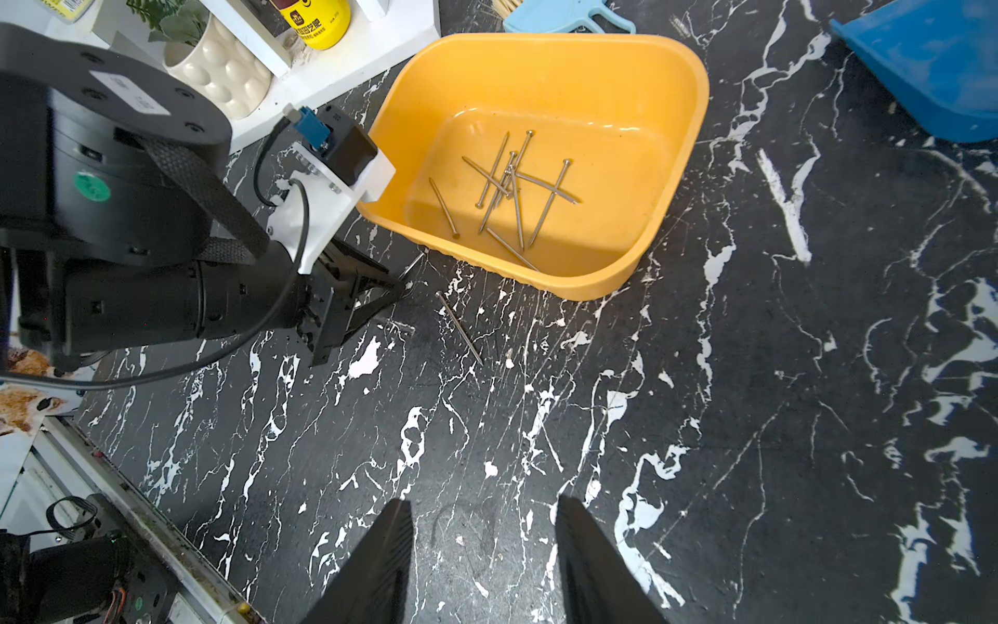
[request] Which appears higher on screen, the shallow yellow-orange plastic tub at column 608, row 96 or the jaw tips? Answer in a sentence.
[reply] In the picture, the shallow yellow-orange plastic tub at column 608, row 96 appears higher than the jaw tips.
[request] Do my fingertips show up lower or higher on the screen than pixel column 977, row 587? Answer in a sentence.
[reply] The fingertips are higher in the shot.
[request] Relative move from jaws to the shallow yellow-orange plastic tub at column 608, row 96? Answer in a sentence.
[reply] Move 92 mm to the right, 108 mm up and 244 mm forward.
